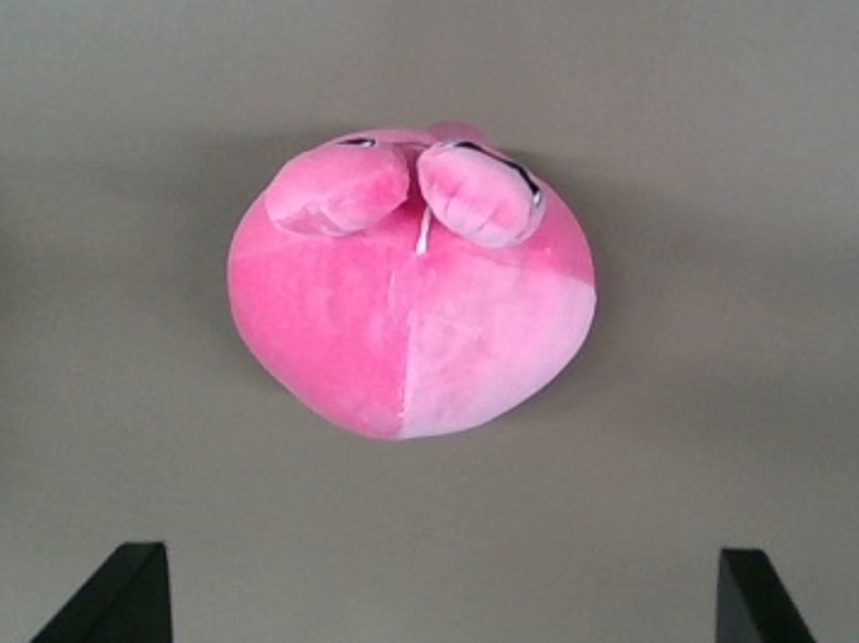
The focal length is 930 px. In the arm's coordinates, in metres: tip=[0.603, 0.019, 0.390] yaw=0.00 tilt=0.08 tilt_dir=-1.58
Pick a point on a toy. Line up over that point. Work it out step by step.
Toy: at (412, 282)
Where the gripper would land: (486, 254)
Error right in the picture ≈ -0.033 m
Error up in the picture ≈ -0.011 m
Picture right, in the arm's axes = (cos(yaw), sin(yaw)) = (cos(0.00), sin(0.00)) = (1.000, 0.000)
Picture up, in the arm's axes = (-sin(yaw), cos(yaw)) = (0.000, 1.000)
Move = error right · picture right + error up · picture up = -0.033 · (1.000, 0.000) + (-0.011) · (0.000, 1.000) = (-0.033, -0.011) m
Goal = tip + move = (0.603, 0.019) + (-0.033, -0.011) = (0.570, 0.008) m
Length of the move = √((-0.033)² + (-0.011)²) = 0.035 m
Lined up before the move (within 0.02 m)? 0.035 ≥ 0.02, so no
